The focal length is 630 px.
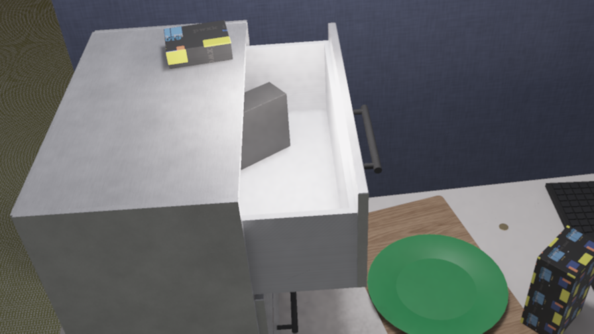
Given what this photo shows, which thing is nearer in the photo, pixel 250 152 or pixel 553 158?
pixel 250 152

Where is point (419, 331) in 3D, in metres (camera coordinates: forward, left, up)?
(1.114, -0.216, -0.289)

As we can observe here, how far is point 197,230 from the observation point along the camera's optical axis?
0.695m

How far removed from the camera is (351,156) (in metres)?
0.736

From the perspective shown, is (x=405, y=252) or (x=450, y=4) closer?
(x=405, y=252)

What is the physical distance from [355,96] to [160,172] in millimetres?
943

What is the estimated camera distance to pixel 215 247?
71.3 centimetres

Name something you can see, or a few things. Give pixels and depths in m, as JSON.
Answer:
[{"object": "plate", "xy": [437, 285], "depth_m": 1.204}, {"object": "box", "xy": [559, 283], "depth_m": 1.019}]

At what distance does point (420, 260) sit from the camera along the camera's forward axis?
1255 millimetres

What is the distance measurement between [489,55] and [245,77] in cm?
76.6

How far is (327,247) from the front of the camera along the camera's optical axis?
738 millimetres

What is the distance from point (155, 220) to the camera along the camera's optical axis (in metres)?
0.683

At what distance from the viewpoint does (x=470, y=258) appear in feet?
4.078

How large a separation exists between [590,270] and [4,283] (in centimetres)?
208.8

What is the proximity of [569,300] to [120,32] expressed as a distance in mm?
837

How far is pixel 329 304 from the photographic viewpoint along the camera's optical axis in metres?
1.190

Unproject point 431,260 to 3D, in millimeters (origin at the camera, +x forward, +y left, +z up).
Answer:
(1254, -265, -185)
